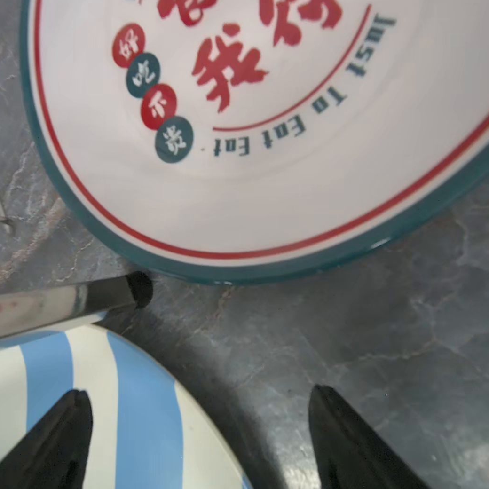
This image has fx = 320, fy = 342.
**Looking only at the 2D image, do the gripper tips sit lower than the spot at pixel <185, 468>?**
No

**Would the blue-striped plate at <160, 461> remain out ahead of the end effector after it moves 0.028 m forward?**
No

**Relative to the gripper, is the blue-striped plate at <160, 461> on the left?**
Yes

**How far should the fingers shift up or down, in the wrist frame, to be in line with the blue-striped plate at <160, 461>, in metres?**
0.058 m down

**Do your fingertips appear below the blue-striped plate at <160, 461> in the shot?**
No

